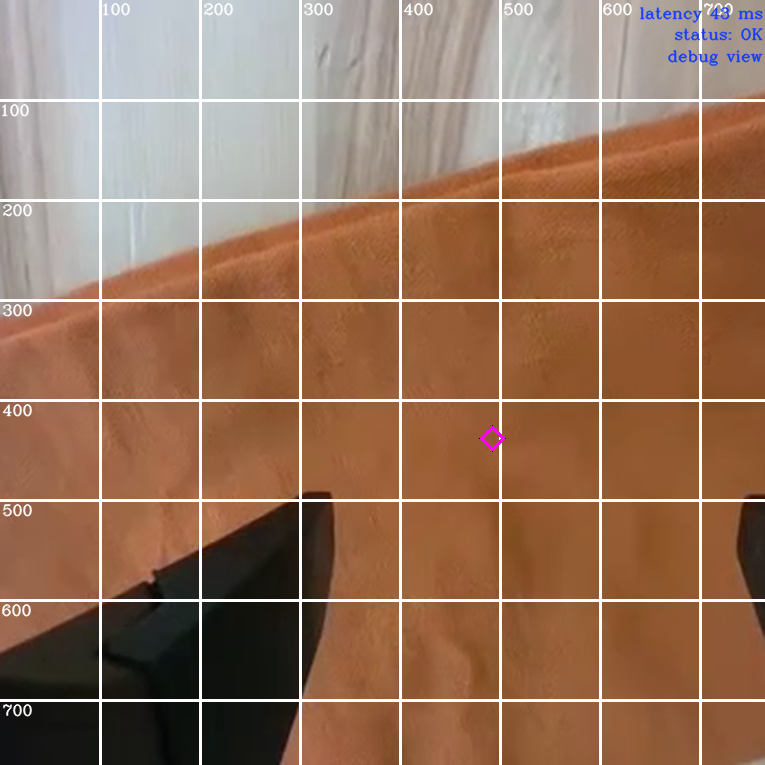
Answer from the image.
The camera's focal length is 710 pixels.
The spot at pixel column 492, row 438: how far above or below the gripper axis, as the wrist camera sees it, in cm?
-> 0.5 centimetres up.
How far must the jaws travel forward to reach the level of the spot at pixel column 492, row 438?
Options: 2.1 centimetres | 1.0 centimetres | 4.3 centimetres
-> 2.1 centimetres
